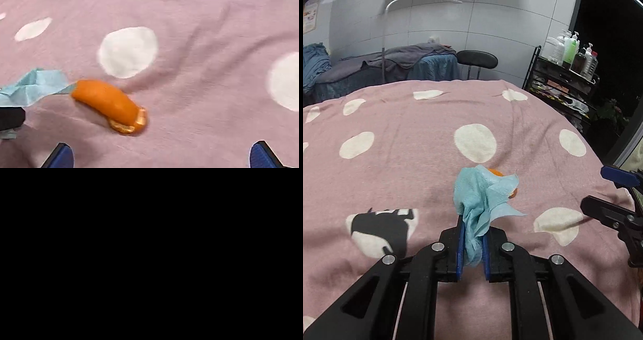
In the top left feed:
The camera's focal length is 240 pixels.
Find the true width of the orange peel @ column 110, row 104. A rough figure will do. about 0.03 m
Depth of the orange peel @ column 110, row 104 from the viewer? A rough figure will do. about 0.23 m
Next: overall length of the orange peel @ column 110, row 104. A rough figure will do. about 0.08 m
